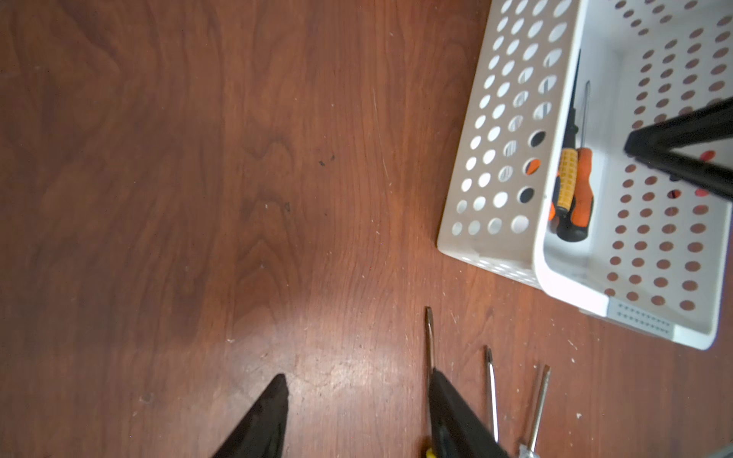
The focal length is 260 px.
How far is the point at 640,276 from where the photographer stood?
229mm

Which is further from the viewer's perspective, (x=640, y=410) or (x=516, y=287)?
(x=640, y=410)

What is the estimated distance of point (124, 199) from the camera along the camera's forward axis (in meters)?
0.128

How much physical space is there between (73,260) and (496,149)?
0.234 m

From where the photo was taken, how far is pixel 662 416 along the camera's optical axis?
32.3 centimetres

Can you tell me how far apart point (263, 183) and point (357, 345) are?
0.378ft

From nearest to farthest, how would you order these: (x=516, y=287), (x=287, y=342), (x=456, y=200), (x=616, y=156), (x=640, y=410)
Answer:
(x=287, y=342), (x=456, y=200), (x=516, y=287), (x=616, y=156), (x=640, y=410)

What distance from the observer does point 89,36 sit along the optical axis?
12.4cm

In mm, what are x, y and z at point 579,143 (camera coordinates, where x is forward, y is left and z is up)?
(261, -222, 86)

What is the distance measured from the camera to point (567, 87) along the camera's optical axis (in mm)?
130

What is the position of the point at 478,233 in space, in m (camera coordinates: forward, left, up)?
(0.157, -0.071, 0.000)

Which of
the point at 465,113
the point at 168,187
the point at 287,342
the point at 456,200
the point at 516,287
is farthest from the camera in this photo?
the point at 516,287

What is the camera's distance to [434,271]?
19.7 cm

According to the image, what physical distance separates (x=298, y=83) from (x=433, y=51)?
0.111 m

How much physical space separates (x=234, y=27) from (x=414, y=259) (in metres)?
0.176

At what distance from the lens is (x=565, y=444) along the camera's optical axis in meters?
0.253

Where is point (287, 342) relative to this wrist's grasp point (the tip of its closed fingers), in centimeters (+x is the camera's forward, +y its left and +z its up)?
(6.2, 4.5, -1.1)

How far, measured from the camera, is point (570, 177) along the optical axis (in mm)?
224

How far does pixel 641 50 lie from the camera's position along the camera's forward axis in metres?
0.275

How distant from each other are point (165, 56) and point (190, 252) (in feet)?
0.320

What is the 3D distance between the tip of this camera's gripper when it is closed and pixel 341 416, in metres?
0.098

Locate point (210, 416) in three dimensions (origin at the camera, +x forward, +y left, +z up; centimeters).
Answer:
(14.1, 8.3, -9.5)

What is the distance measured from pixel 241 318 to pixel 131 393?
0.191 feet

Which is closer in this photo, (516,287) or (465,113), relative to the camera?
(465,113)

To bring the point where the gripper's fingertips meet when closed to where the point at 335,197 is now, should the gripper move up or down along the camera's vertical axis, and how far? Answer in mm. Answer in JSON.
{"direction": "up", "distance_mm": 73}

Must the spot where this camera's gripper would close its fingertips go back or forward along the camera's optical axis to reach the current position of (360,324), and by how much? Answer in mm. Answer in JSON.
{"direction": "forward", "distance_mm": 80}

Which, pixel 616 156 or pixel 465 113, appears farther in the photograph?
pixel 616 156
